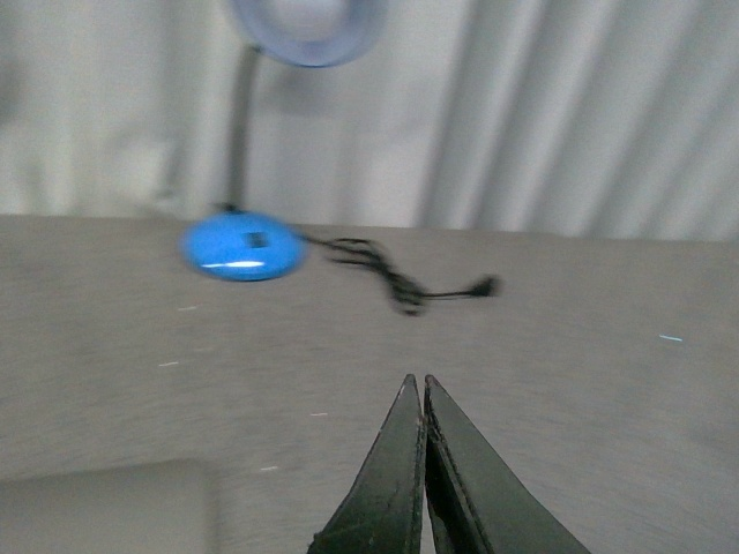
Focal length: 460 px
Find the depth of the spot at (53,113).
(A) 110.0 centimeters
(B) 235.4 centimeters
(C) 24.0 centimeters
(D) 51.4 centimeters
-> D
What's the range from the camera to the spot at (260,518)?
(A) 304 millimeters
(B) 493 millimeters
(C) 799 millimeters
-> A
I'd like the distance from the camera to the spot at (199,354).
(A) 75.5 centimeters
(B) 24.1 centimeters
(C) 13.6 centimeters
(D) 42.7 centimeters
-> D
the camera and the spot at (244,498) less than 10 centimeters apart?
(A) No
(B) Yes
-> A
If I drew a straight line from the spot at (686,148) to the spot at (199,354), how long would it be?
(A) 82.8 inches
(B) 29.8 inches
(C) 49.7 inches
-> B
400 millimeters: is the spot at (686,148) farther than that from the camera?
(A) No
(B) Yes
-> B
